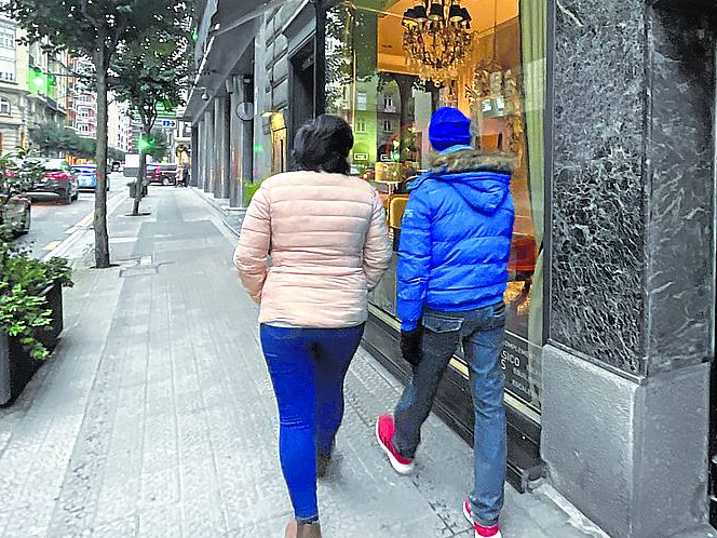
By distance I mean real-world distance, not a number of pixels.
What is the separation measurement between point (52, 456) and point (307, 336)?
206cm

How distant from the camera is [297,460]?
2.73 m

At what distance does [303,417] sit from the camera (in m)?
2.75

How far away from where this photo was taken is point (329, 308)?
2.72 m

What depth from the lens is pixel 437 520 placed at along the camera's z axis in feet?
9.79

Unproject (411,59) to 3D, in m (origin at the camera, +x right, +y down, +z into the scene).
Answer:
(0.62, -2.37, 6.83)

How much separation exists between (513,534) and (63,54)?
11.2 m

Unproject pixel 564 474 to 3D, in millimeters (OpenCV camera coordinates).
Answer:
(1036, 1027, 3039)

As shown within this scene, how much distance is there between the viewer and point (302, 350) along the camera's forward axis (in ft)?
8.99

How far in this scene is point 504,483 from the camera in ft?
10.2

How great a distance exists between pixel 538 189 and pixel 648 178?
1.26m

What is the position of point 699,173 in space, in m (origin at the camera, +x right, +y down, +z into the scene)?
(1.54, -0.43, 2.58)

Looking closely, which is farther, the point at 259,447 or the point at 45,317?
the point at 45,317

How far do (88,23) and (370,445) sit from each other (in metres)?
8.42

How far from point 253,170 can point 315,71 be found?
9.86m

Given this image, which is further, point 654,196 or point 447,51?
point 447,51

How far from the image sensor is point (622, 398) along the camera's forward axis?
261 cm

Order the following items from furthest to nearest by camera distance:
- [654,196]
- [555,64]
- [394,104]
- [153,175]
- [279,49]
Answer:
1. [153,175]
2. [279,49]
3. [394,104]
4. [555,64]
5. [654,196]

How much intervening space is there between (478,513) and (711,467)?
1.14m

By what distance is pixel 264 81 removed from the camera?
12.8m

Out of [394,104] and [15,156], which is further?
[394,104]

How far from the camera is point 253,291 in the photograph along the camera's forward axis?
2907 mm

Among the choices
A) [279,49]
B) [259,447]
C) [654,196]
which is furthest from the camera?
[279,49]
